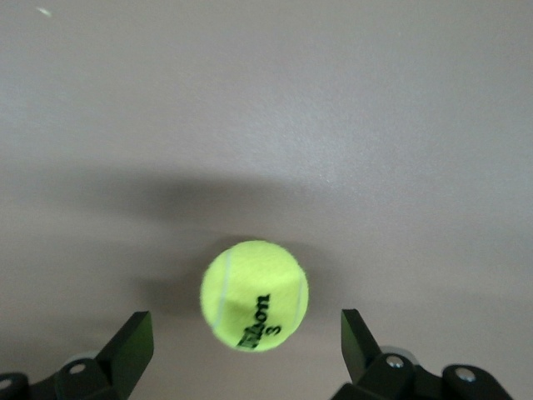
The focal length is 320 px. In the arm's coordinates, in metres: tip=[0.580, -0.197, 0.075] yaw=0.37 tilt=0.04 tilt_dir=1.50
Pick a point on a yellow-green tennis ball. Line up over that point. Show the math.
Yellow-green tennis ball: at (254, 292)
Going straight down, the gripper lands at: (249, 299)
Gap right in the image ≈ 0.003 m
Gap up in the image ≈ 0.004 m
Image right, in the arm's axes = (cos(yaw), sin(yaw)) = (cos(0.37), sin(0.37)) = (0.932, 0.362)
Image up, in the arm's axes = (-sin(yaw), cos(yaw)) = (-0.362, 0.932)
Move = gap right × image right + gap up × image up = 0.003 × (0.932, 0.362) + 0.004 × (-0.362, 0.932) = (0.001, 0.005) m
New position = tip + move = (0.580, -0.197) + (0.001, 0.005) = (0.581, -0.192) m
Length of the move = √(0.001² + 0.005²) = 0.005 m
Lined up to begin with (within 0.02 m)? 0.005 < 0.02, so yes
